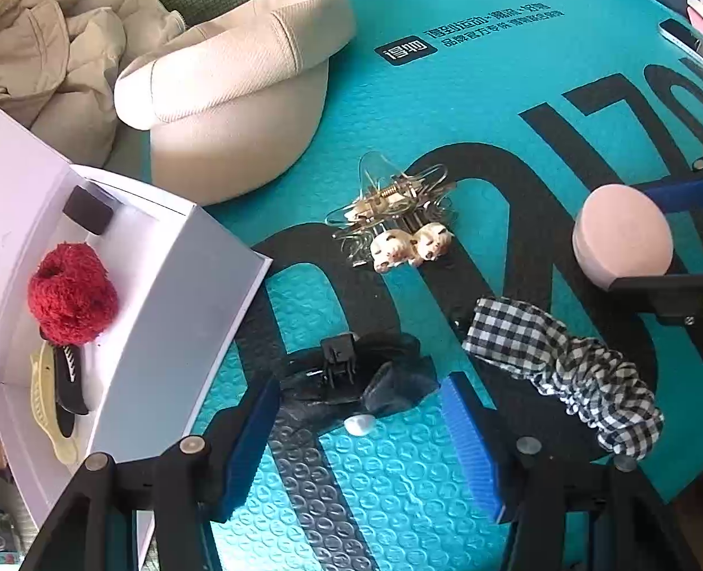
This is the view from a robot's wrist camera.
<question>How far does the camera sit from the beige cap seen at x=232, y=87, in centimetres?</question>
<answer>16.6cm</answer>
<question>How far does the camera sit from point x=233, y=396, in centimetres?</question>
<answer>15.9cm</answer>
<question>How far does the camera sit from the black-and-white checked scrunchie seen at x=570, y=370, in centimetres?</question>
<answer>10.0cm</answer>
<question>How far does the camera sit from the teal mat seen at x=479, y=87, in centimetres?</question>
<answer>18.8cm</answer>
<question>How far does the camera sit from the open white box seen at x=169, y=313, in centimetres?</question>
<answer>13.4cm</answer>
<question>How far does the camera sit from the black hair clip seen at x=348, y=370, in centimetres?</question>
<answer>11.9cm</answer>
